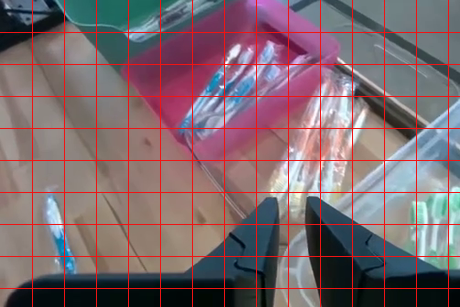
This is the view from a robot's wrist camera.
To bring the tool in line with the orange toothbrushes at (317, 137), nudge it right.
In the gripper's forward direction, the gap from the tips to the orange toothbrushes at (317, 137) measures 0.256 meters.
